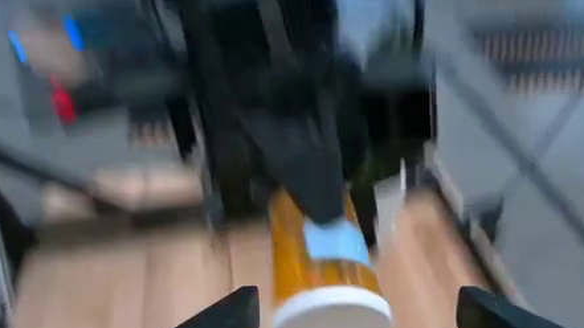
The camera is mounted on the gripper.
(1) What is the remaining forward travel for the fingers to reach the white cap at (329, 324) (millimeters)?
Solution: 34 millimeters
